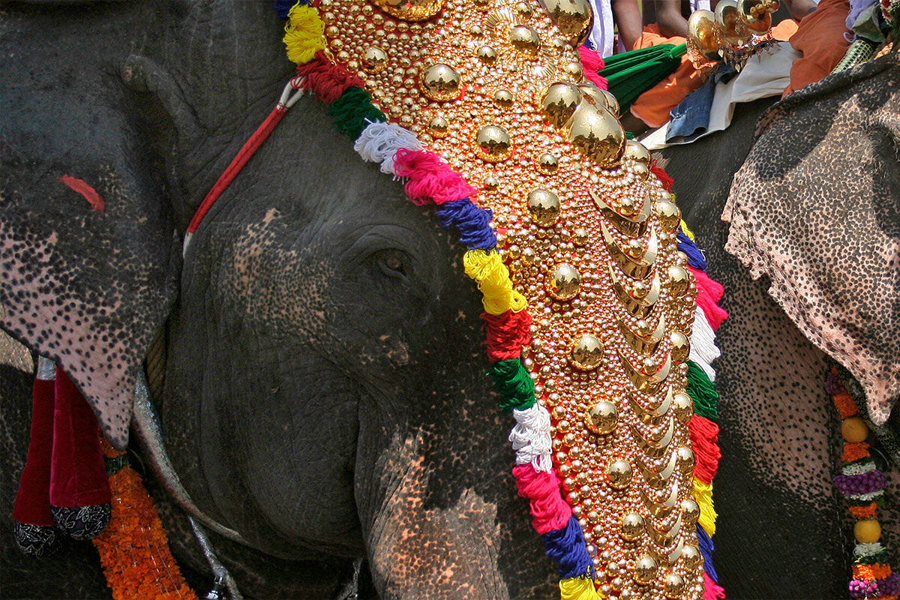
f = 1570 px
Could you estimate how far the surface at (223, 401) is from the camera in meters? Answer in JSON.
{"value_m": 3.0}
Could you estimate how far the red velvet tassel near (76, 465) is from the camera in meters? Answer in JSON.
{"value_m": 3.0}
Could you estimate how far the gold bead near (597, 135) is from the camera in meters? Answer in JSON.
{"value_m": 2.8}
